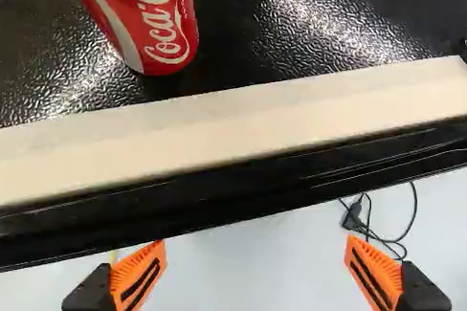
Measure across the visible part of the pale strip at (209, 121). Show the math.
True span ≈ 5.1 cm
Endpoints: (204, 94), (218, 164)
Span in pixels = sqrt((218 - 204)^2 + (164 - 94)^2) = 71 px
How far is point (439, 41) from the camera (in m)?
0.186
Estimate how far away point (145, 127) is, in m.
0.153
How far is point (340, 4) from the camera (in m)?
0.183
